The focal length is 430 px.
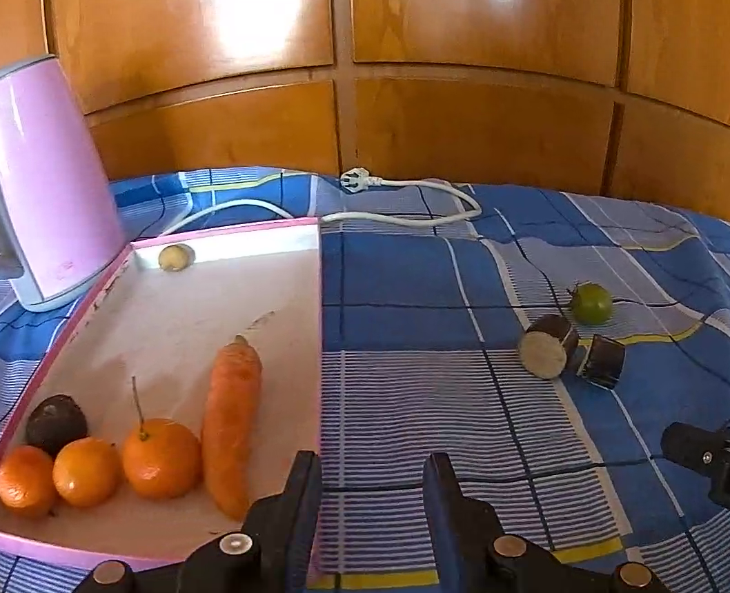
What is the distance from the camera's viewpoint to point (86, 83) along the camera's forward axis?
0.419 m

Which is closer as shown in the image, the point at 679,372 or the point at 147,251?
the point at 679,372

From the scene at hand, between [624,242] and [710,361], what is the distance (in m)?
0.214

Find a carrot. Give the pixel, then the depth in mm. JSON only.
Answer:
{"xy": [232, 417], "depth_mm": 188}

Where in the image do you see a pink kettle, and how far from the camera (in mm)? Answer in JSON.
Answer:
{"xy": [35, 182], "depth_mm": 278}

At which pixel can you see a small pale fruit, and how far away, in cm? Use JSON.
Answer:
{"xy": [174, 256], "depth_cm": 35.4}

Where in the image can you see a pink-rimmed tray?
(312, 313)

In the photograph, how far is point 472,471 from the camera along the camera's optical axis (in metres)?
0.188

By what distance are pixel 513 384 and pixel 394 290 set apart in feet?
0.403

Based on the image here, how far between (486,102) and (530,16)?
0.454ft

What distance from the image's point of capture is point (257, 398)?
0.691 ft

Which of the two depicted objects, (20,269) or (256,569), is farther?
(20,269)

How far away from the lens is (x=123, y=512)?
162 millimetres

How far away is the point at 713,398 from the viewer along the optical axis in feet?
0.688

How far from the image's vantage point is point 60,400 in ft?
0.642

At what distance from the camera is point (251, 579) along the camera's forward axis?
62 millimetres

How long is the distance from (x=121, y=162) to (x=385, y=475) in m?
0.528

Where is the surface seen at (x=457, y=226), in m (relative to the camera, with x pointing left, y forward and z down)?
(-0.092, 0.417, -0.072)

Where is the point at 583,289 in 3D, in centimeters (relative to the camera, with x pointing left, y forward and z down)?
(-16.4, 29.0, -0.9)

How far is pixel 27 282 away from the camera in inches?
12.01

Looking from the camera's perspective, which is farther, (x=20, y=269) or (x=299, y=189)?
(x=299, y=189)

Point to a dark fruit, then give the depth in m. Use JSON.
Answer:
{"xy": [54, 423], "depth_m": 0.183}
